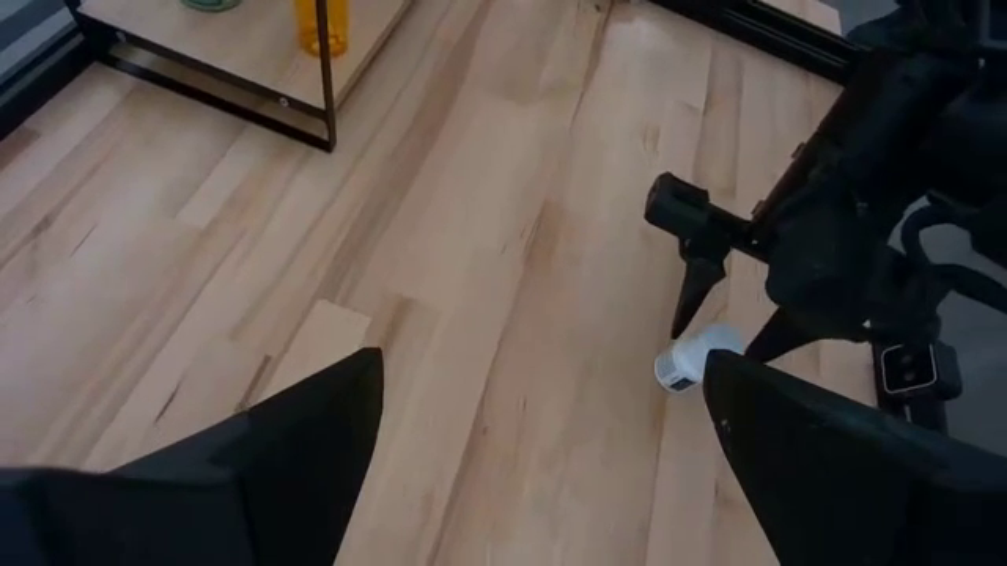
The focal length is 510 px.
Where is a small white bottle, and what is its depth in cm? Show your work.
Location: (680, 363)
Edges: (659, 382), (733, 329)
Size in the image = √((733 − 659)² + (382 − 329)²) = 91 px
Actual size ≈ 7.1 cm
Depth = focal length × actual size / size in the image = 510 × 7.1 / 91 = 39.8 cm
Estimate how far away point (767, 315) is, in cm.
46.1
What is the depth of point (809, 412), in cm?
7.7
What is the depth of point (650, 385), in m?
0.399
